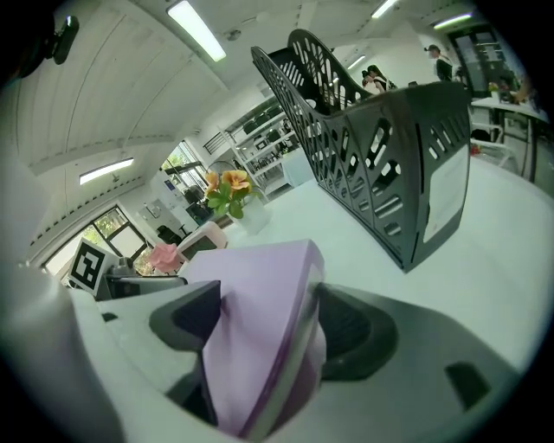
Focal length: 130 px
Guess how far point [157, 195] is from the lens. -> Approximately 3.56m.
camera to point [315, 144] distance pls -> Estimated at 0.18m.
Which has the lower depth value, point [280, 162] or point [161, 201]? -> It's point [280, 162].
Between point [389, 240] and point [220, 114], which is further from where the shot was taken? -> It would be point [220, 114].
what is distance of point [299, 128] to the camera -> 0.20m or so.
